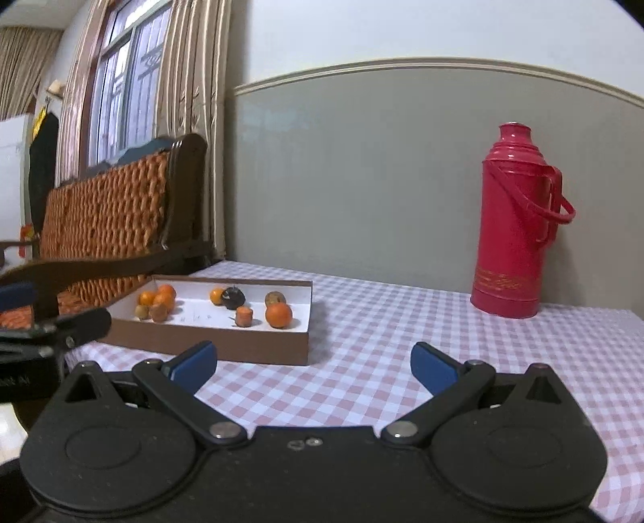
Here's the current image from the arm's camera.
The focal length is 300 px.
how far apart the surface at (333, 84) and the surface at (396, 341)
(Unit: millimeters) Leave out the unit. 641
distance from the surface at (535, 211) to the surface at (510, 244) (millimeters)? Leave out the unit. 91
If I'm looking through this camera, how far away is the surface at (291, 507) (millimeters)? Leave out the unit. 37
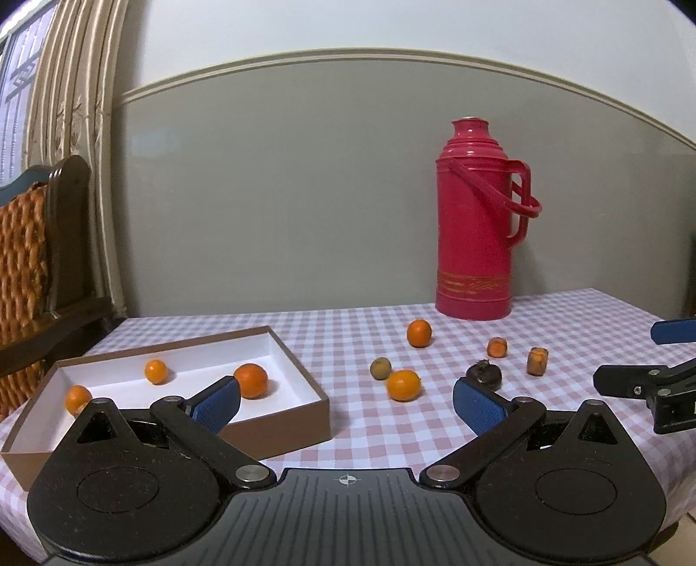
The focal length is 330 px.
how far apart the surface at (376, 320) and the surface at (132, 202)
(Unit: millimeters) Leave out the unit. 605
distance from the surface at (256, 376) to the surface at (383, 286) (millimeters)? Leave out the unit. 400
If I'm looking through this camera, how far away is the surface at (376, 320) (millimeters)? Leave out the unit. 573
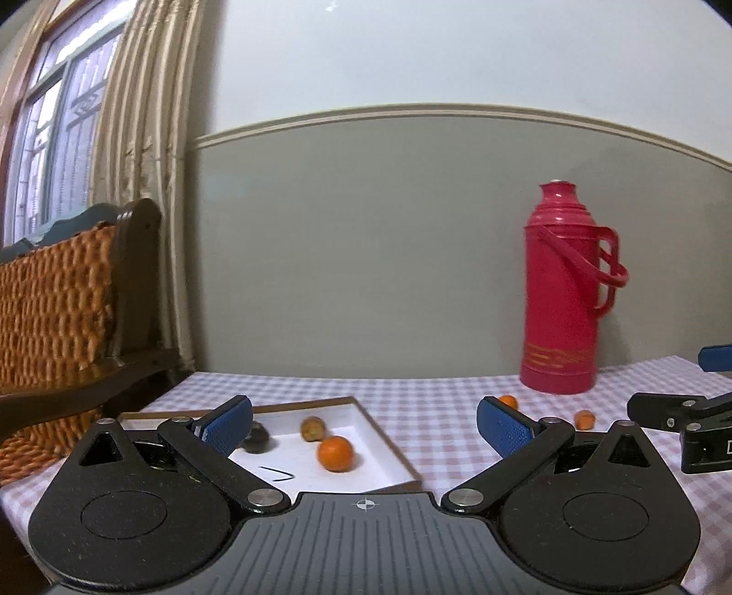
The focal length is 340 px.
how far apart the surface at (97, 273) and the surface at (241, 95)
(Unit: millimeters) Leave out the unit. 525
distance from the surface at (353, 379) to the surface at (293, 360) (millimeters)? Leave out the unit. 150
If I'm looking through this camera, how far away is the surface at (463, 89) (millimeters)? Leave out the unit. 602
